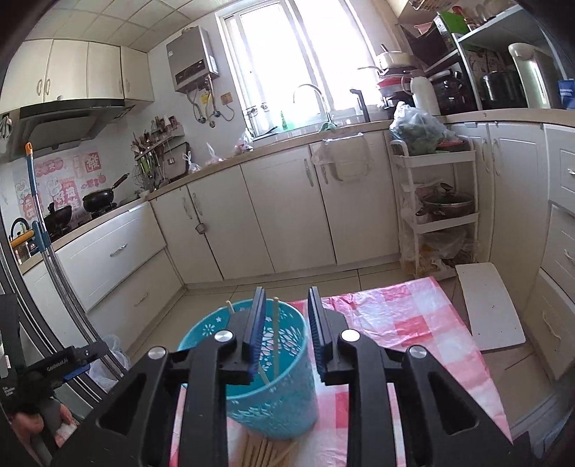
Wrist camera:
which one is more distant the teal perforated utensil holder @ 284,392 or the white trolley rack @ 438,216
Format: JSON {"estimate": "white trolley rack"}
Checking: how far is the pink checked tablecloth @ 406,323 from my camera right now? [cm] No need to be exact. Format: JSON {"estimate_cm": 32}
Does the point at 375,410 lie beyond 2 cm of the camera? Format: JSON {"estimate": true}
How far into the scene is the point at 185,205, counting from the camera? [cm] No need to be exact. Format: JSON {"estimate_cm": 123}
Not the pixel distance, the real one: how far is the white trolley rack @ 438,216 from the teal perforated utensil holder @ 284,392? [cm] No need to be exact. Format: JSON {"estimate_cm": 93}
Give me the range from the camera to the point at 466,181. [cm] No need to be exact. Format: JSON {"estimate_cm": 76}
